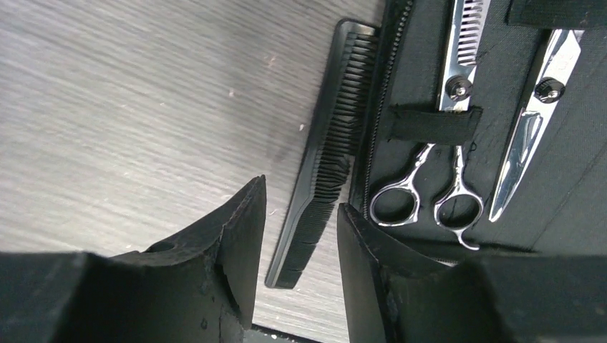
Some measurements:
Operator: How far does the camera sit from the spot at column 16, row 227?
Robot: 19 centimeters
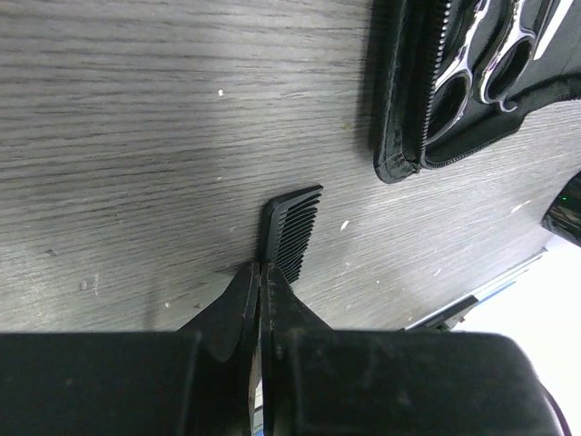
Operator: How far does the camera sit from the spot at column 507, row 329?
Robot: 71 centimeters
